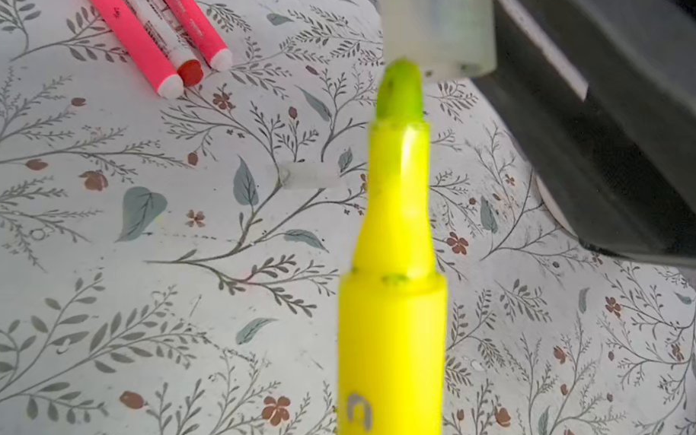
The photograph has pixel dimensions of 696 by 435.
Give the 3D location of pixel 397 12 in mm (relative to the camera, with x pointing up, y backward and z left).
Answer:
(26, -72, -7)

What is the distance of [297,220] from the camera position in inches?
12.17

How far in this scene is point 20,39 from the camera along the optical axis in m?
0.290

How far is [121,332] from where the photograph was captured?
23.2cm

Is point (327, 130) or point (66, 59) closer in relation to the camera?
point (66, 59)

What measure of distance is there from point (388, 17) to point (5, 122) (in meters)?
0.252

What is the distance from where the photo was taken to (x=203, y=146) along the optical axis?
0.308m

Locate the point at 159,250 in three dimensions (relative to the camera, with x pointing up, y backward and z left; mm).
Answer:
(-16, -261, 92)

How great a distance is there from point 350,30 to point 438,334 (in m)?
0.413

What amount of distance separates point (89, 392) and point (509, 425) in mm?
226

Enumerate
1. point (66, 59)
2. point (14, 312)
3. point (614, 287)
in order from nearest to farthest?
point (14, 312)
point (66, 59)
point (614, 287)

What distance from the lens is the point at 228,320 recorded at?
0.844 ft

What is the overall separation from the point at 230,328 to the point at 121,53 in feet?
0.554

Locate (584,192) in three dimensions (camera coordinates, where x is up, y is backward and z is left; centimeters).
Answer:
(0.4, -9.4, -4.5)

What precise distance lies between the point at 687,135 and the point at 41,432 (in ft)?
0.745

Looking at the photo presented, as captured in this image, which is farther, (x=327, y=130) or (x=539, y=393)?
(x=327, y=130)

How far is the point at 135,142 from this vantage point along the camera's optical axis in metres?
0.288

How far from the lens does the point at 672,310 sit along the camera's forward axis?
457 mm

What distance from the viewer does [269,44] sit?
15.14 inches

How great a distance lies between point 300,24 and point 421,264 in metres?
0.384

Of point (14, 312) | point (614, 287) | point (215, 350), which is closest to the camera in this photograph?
point (14, 312)

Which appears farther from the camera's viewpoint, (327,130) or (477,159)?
(477,159)

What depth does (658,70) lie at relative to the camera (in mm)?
63
